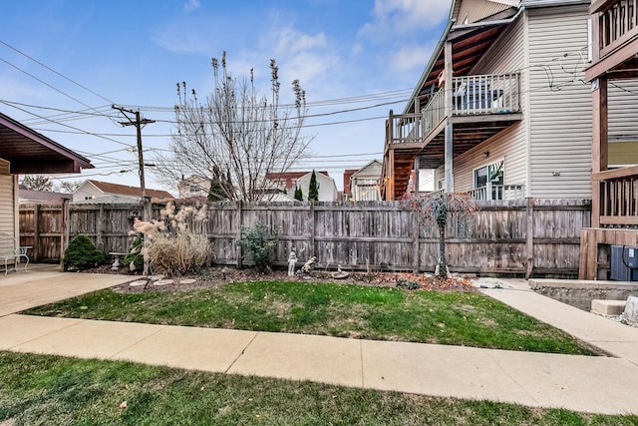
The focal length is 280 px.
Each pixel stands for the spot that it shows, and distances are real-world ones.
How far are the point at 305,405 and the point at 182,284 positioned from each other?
4.68 meters

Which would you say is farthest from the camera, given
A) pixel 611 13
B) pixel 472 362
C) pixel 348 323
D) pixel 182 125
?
pixel 182 125

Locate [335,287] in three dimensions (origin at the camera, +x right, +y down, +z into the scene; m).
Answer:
(0.32, 1.48, 5.54)

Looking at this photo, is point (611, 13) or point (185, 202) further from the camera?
point (185, 202)

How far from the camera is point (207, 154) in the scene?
29.6ft

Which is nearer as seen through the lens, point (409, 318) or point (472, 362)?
point (472, 362)

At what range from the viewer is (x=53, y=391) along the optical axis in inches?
89.0

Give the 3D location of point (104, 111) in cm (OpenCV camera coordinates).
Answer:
(-1171, -554, 1528)

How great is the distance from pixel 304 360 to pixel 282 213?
15.8 feet

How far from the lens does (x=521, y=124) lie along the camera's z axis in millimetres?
7793

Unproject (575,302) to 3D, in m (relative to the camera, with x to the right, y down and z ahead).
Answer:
(4.69, 1.64, 5.12)

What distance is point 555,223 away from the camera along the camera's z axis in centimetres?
619

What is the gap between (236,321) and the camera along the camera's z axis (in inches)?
150

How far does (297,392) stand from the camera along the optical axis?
225cm

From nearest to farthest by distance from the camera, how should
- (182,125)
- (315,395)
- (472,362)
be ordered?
1. (315,395)
2. (472,362)
3. (182,125)

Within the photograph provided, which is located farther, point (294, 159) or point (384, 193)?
point (384, 193)

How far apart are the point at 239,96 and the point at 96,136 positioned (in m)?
16.6

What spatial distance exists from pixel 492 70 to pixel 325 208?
8007 millimetres

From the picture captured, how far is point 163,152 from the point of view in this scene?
31.9ft

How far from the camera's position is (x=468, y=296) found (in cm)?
495

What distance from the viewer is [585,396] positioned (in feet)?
7.20

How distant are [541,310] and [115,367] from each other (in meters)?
5.57

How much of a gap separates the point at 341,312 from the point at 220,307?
1.87 meters
